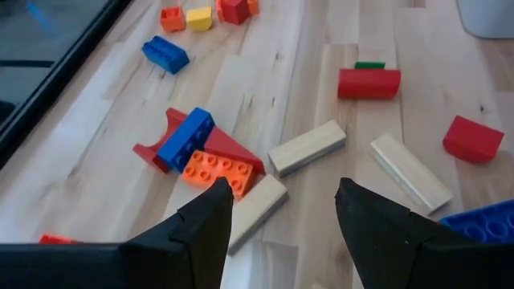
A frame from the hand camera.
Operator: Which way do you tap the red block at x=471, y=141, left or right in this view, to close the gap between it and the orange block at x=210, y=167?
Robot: left
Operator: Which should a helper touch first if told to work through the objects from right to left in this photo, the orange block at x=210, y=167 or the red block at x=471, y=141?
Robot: the red block
